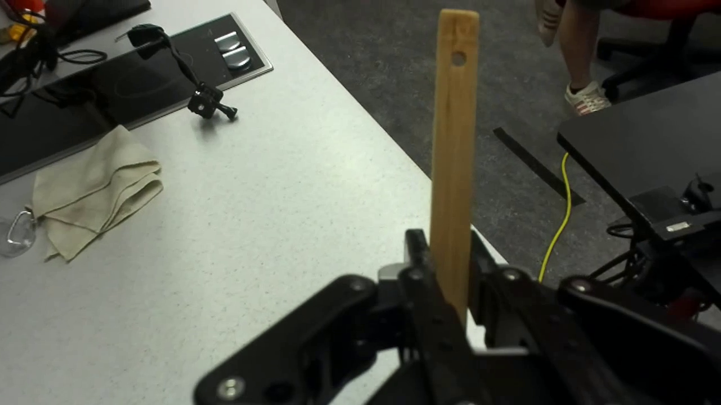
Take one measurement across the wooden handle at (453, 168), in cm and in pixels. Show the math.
Actual span: about 1.4 cm
Edge pixels: (432, 167), (472, 169)
Span in pixels = sqrt((472 - 432)^2 + (169 - 167)^2) = 40 px
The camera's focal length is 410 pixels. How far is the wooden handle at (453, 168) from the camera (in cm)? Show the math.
Depth = focal length * actual span / span in pixels = 410 * 1.4 / 40 = 14.3 cm
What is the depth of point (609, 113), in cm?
48.2
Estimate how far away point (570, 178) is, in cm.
152.2
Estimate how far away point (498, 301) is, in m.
0.117
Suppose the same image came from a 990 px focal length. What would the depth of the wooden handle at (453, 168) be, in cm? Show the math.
Depth = focal length * actual span / span in pixels = 990 * 1.4 / 40 = 34.6 cm
